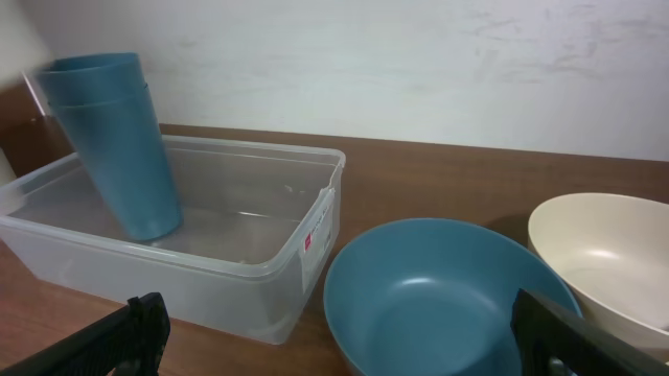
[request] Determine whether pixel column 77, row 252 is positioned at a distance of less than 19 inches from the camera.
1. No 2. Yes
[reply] 2
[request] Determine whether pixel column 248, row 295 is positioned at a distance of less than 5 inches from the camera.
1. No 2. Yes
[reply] 1
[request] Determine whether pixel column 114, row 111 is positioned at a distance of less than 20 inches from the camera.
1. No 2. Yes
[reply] 2
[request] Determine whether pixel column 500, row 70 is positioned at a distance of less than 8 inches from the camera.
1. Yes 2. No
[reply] 2
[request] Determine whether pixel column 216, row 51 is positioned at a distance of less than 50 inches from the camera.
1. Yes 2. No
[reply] 1
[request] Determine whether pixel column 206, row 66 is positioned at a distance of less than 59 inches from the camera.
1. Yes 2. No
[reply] 1
